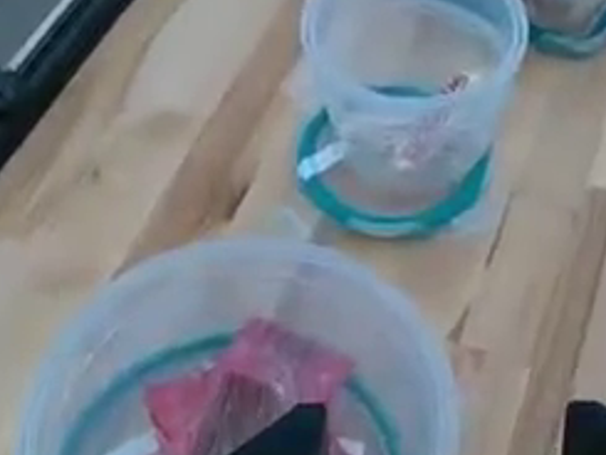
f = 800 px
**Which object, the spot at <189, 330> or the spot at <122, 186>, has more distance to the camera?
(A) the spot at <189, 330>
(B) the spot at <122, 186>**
B

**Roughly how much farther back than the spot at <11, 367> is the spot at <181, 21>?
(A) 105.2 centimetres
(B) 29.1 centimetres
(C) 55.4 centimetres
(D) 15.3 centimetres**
D

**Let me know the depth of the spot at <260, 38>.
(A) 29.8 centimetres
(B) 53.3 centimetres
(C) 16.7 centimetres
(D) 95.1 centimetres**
B

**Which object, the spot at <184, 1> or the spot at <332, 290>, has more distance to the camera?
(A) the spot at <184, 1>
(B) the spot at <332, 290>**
A

